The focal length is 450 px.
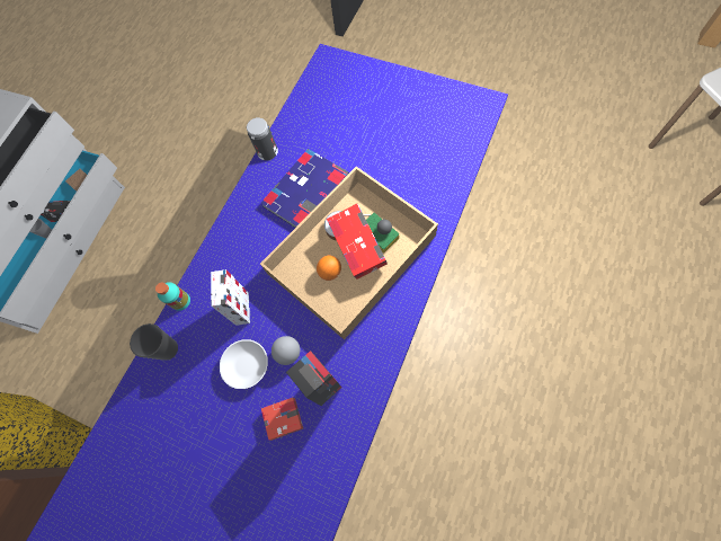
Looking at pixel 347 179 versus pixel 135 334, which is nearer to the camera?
pixel 135 334

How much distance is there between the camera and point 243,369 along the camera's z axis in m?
1.212

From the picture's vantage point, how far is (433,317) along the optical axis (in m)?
2.114

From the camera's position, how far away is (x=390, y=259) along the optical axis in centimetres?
129.7

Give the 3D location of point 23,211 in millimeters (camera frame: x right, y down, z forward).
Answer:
(-1401, -245, 1888)

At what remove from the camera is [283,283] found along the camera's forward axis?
1.216 metres

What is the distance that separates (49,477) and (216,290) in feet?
4.320

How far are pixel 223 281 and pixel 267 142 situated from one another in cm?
49.4

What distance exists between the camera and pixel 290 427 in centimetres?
112.3

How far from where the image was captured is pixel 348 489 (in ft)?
3.581

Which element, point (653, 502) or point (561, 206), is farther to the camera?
point (561, 206)

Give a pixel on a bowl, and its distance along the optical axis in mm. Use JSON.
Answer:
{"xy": [243, 364], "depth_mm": 1216}

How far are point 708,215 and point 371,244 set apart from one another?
6.329 ft

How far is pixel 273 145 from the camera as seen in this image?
1.411 m

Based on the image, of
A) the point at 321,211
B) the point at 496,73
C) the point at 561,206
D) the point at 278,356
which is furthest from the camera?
the point at 496,73

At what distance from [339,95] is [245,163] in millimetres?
1125

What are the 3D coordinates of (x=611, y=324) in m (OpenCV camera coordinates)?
(1.127, 0.241, 2.044)

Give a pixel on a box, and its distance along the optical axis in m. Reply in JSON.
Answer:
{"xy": [282, 418], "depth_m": 1.132}

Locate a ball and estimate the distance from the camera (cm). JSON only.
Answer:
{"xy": [285, 351], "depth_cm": 115.1}

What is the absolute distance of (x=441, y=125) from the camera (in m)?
1.456

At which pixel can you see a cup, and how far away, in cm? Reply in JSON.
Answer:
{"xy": [151, 342], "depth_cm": 122.2}
